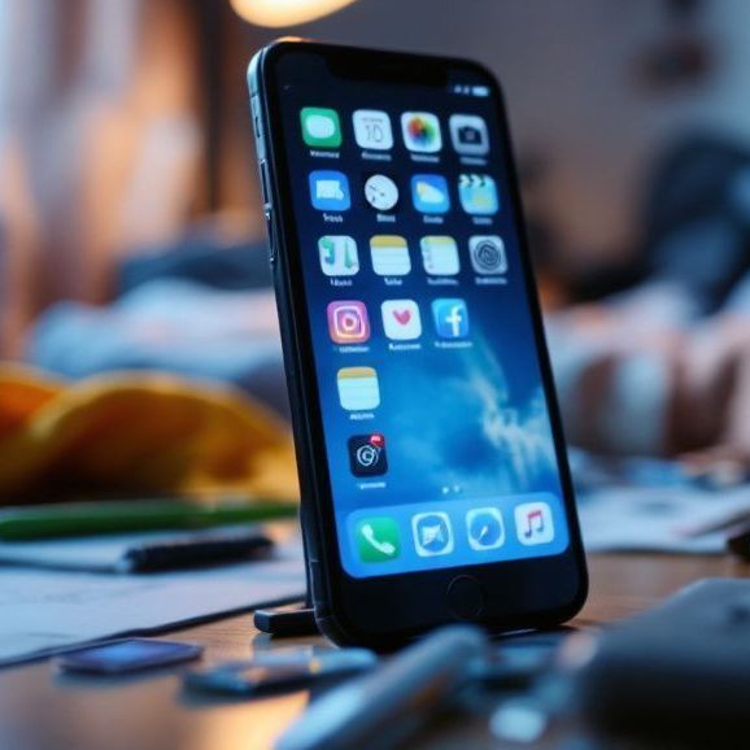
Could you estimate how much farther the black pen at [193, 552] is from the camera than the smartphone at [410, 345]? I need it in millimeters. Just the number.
121

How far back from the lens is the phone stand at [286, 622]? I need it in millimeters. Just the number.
632

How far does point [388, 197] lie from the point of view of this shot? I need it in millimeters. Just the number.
669

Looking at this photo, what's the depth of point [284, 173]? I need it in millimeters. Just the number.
643

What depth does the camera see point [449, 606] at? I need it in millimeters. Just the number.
629

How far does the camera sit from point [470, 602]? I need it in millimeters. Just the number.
635

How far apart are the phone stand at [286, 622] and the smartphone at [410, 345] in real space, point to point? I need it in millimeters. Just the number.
88

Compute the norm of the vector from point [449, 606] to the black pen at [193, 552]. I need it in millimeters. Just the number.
173

